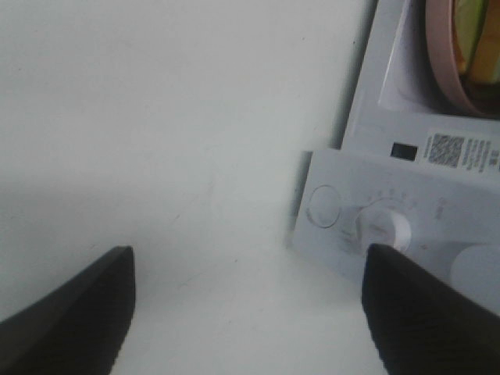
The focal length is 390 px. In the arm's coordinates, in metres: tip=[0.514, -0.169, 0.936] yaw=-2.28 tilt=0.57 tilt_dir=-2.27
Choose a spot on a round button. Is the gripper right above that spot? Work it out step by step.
Round button: pixel (323, 208)
Where the gripper would land: (97, 137)
Offset right in the picture ≈ 0.169 m
Offset up in the picture ≈ -0.075 m
Picture right, in the arm's axes = (cos(yaw), sin(yaw)) = (cos(-2.28), sin(-2.28)) = (-0.651, -0.759)
Picture up, in the arm's axes = (-sin(yaw), cos(yaw)) = (0.759, -0.651)
Move = offset right · picture right + offset up · picture up = 0.169 · (-0.651, -0.759) + (-0.075) · (0.759, -0.651) = (-0.167, -0.079) m
Goal = tip + move = (0.514, -0.169) + (-0.167, -0.079) = (0.347, -0.248) m
Distance to move = √((-0.167)² + (-0.079)²) = 0.185 m
Lined up (within 0.02 m)? 0.185 ≥ 0.02, so no
